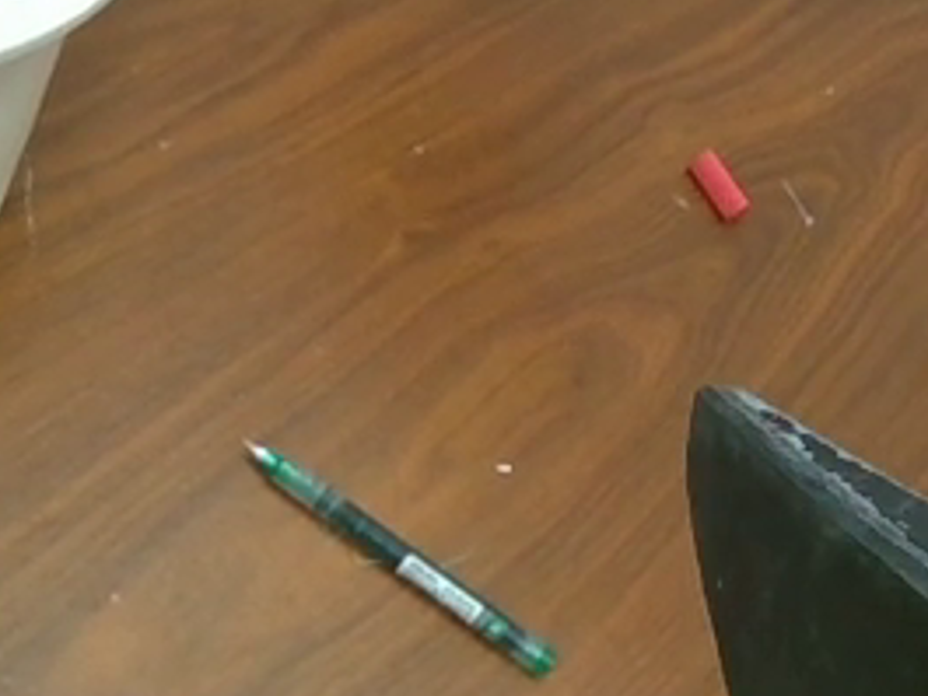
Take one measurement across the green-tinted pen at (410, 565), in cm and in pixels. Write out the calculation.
Actual span: about 12.1 cm
Endpoints: (246, 446), (549, 666)
Span in the image = sqrt((549 - 246)^2 + (666 - 446)^2) = 374 px
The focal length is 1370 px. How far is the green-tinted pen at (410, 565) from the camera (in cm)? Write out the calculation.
Distance from the camera = focal length * actual span / span in the image = 1370 * 12.1 / 374 = 44.3 cm
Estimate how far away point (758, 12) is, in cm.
68.0
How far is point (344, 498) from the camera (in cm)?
45.9
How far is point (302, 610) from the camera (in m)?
0.432
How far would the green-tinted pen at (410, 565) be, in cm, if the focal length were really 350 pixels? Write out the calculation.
Distance from the camera = focal length * actual span / span in the image = 350 * 12.1 / 374 = 11.3 cm
